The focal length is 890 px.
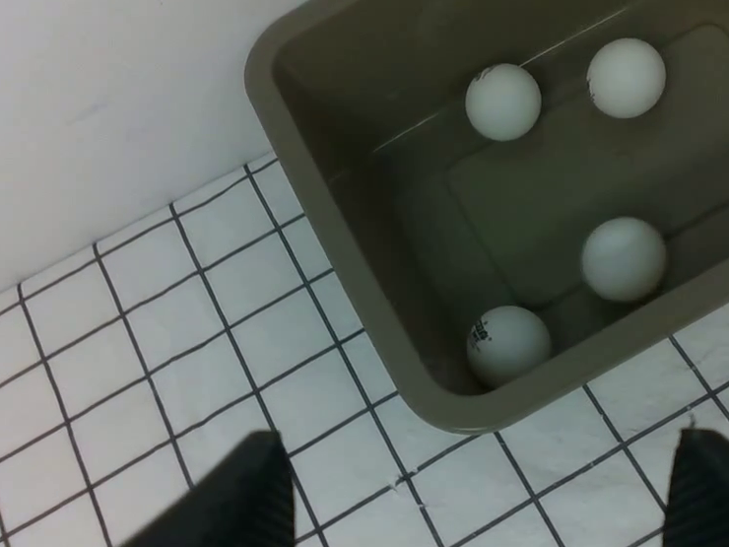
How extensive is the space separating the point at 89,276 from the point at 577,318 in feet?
0.893

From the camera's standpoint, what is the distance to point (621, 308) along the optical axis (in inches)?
16.76

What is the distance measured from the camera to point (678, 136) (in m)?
0.456

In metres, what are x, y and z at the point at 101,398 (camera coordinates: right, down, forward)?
(-0.136, 0.066, 0.484)

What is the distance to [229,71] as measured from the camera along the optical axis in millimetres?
457

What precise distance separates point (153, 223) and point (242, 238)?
56 millimetres

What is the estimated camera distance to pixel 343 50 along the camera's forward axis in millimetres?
442

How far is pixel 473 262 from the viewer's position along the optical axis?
458 millimetres

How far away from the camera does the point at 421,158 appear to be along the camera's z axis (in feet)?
1.615

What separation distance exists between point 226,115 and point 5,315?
0.169m

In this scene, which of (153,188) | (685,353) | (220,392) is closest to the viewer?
(685,353)

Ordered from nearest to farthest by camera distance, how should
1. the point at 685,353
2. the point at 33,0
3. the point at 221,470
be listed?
the point at 221,470
the point at 33,0
the point at 685,353

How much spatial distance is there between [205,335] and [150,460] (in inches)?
2.70

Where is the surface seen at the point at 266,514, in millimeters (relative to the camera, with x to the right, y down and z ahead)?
(-11, 28, 106)

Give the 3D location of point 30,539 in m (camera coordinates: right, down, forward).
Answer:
(-0.164, 0.132, 0.463)

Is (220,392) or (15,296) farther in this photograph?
(15,296)

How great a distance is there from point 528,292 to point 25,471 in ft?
0.897

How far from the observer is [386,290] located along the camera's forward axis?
0.372 metres

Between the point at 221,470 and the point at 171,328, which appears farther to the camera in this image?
the point at 171,328

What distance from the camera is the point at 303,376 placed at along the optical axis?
459 mm

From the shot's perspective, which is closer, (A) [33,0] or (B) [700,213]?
(A) [33,0]

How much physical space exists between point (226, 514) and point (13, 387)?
44.3cm

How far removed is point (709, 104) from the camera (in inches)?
18.08
